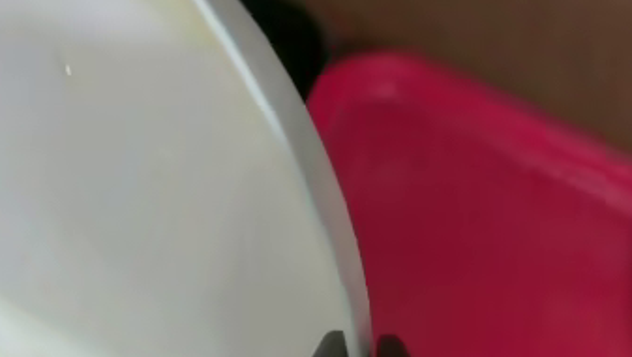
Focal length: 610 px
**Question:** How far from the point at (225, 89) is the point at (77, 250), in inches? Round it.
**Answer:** 2 inches

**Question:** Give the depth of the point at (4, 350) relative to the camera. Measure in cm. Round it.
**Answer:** 14 centimeters

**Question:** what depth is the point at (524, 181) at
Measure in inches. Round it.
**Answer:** 12 inches

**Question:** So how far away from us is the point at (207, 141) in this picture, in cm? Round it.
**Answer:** 11 centimeters

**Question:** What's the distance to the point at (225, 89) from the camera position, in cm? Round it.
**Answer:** 10 centimeters

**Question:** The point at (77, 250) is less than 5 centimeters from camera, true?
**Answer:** no

